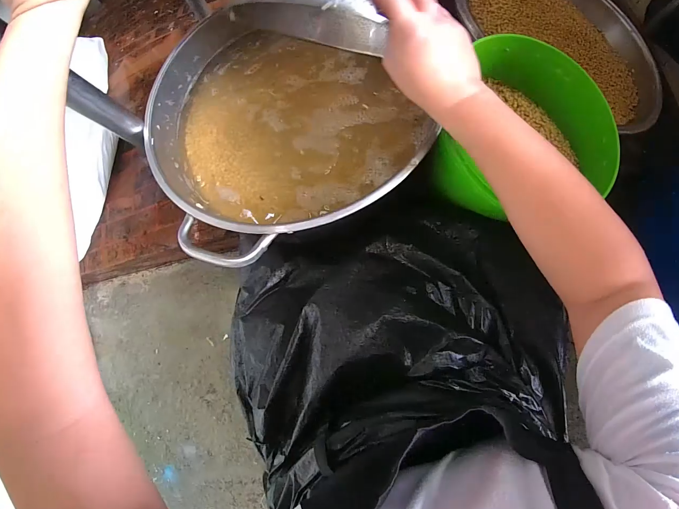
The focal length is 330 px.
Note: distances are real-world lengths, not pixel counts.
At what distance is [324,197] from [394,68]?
196mm

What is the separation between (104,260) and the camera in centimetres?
73.4

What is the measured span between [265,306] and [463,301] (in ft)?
0.987

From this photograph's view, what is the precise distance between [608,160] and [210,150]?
2.047ft

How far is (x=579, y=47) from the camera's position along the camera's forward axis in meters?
0.595

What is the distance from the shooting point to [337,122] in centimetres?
43.8

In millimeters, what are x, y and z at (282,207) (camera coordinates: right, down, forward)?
(-78, -64, 441)

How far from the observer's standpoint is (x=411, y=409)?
1.105ft

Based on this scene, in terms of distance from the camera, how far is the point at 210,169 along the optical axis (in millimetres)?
485

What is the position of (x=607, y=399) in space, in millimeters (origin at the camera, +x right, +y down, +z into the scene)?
(197, 107, 167)

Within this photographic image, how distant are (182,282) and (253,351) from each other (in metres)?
0.483

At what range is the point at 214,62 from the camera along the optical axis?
46.8 centimetres

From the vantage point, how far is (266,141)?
0.455 m

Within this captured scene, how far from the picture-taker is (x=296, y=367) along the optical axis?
1.419 ft

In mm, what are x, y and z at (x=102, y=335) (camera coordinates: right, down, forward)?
(-816, 259, 883)

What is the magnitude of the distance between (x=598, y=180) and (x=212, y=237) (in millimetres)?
778

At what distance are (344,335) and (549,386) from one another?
0.306 m

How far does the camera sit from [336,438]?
333 millimetres
